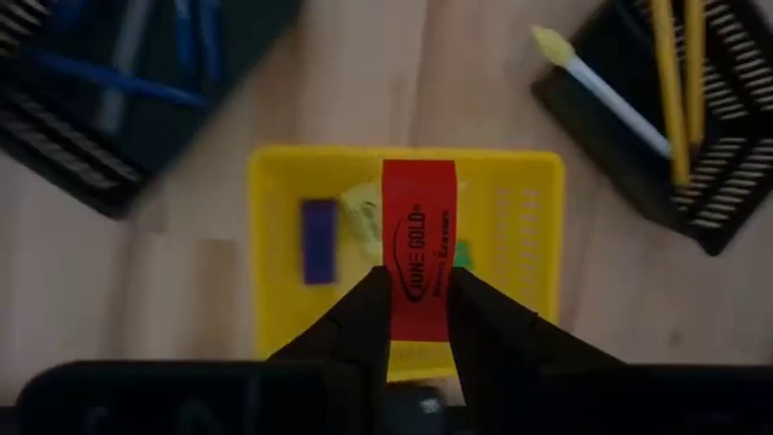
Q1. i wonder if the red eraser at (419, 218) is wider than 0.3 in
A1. Yes.

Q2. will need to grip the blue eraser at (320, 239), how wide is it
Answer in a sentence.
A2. That'd be about 0.7 in.

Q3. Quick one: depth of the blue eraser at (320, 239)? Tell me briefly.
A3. About 8.9 in from the camera.

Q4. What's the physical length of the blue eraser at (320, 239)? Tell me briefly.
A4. Around 1.9 in long.

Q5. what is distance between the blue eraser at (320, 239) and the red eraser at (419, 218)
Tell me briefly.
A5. Roughly 5.3 in in a straight line.

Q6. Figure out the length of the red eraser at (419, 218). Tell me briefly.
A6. Roughly 1.9 in.

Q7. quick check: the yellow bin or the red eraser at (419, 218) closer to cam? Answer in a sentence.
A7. It's the red eraser.

